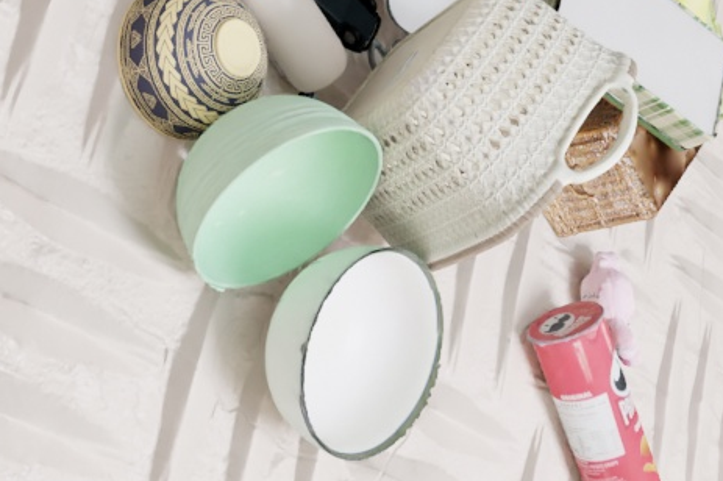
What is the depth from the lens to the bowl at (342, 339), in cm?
103.2
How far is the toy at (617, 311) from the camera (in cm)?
133.1
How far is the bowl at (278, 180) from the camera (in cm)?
98.3
